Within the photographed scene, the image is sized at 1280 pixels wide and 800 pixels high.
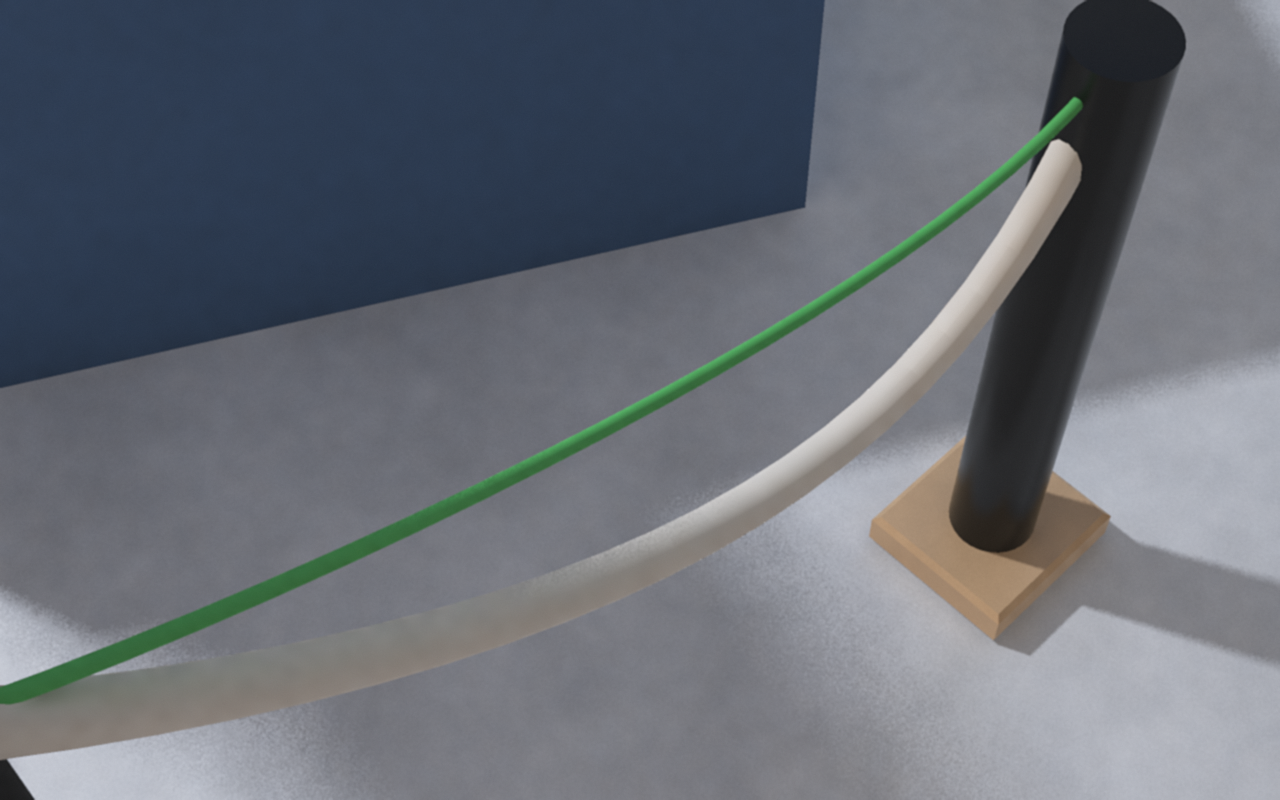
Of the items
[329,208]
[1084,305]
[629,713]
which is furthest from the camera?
[329,208]

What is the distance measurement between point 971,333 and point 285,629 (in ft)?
0.87

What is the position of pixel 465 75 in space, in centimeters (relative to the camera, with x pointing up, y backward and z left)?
(10.6, -63.1, 5.7)

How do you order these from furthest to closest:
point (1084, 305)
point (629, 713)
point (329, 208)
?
point (329, 208), point (629, 713), point (1084, 305)

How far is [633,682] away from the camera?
62.8 centimetres

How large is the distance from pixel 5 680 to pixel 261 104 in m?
0.21

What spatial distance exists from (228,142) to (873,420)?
25.3 cm

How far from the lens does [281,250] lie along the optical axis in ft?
2.22

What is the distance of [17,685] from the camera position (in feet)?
0.95

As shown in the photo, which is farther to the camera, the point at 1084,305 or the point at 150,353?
the point at 150,353

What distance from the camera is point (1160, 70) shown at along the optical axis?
454 mm

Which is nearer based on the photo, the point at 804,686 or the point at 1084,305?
the point at 1084,305

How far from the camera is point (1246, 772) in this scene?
0.61 m

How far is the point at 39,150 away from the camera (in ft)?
1.99

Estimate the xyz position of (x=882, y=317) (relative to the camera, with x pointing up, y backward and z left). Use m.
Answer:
(0.030, -0.709, -0.089)

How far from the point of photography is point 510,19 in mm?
617

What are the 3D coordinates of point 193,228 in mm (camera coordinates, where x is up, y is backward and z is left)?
(58, -655, 152)

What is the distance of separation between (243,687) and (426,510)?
4.6 cm

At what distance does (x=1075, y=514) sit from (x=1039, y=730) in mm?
75

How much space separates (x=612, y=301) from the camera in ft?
2.35

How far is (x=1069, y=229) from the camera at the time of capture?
498mm

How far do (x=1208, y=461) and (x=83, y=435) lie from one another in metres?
0.40
